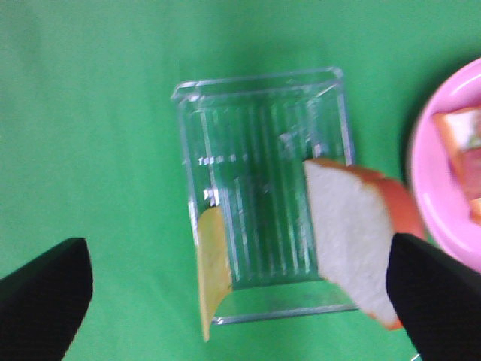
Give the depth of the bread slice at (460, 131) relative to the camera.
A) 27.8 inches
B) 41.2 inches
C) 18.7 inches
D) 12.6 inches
D
